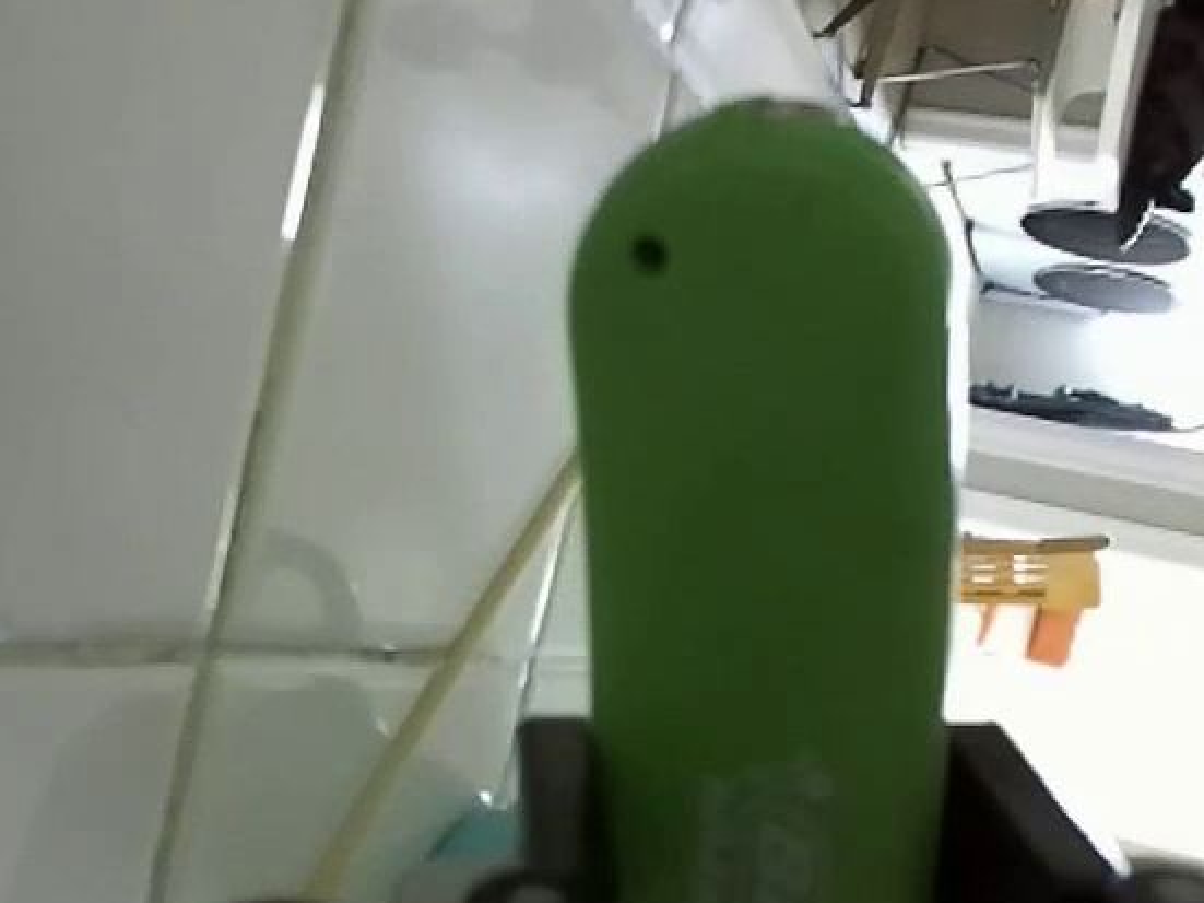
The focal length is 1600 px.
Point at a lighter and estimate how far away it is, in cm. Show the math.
Pixel: (768, 510)
Edges: (588, 644), (946, 637)
Size in pixels = √((946 - 588)² + (644 - 637)²) = 358 px
Physical size ≈ 3.2 cm
Distance = focal length × physical size / size in pixels = 1600 × 3.2 / 358 = 14.3 cm
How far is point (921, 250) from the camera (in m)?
0.131
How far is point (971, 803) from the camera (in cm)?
15.4
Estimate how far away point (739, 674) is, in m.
0.147
